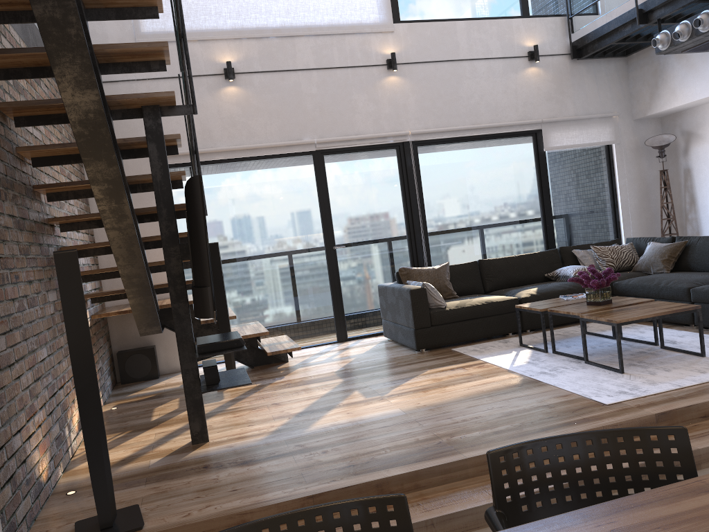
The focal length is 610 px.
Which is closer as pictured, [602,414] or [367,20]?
[602,414]

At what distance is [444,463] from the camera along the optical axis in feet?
9.43

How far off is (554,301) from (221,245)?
3.26m

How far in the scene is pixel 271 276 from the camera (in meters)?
6.38

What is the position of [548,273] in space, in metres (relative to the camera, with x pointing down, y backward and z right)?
(-0.02, -6.50, 2.06)

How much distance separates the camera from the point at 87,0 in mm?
2908

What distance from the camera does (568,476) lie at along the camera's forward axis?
57.4 inches

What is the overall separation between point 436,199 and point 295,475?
444 cm

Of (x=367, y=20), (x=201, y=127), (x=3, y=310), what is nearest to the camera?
(x=3, y=310)

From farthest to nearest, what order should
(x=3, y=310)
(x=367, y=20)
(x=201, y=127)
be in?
(x=367, y=20) > (x=201, y=127) > (x=3, y=310)

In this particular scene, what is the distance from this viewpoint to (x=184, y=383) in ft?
11.9

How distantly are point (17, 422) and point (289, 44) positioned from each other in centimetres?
472

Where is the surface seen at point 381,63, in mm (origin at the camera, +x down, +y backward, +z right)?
(-2260, -6545, 292)

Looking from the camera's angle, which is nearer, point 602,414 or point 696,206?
point 602,414

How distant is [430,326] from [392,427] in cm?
207

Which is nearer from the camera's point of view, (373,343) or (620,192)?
(373,343)

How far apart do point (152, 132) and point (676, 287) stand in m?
4.28

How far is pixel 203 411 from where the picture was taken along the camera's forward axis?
144 inches

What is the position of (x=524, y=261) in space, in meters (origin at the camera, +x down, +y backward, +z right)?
(-0.15, -6.50, 1.80)

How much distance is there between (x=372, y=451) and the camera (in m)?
3.16

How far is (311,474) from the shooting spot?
116 inches

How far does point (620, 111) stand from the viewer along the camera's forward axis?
732cm

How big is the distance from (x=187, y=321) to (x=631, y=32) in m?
5.39
